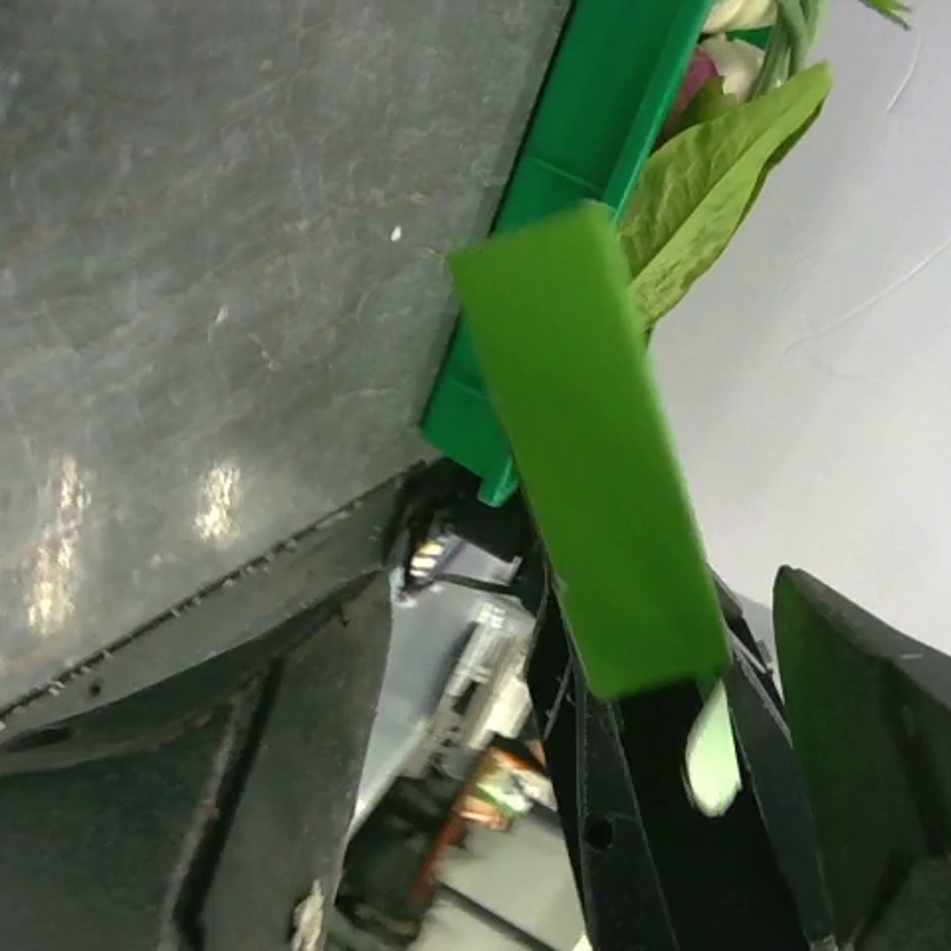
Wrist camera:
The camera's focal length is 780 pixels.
Q: Check whether the long green strip near (x=547, y=306) sits less than 2 cm away from the jaw tips.
A: No.
Q: how much distance between gripper fingers and the green crate near (x=623, y=58)
Give it in centimetres.
A: 29.5
